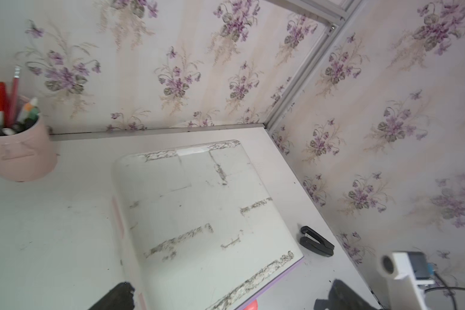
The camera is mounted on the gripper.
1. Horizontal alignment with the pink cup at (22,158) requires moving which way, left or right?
Left.
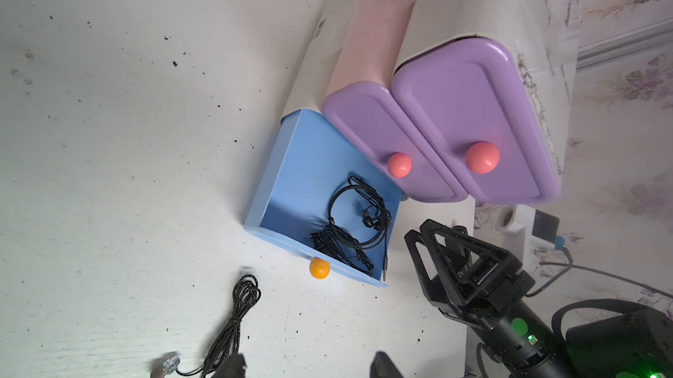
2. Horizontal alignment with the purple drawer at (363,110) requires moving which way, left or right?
Right.
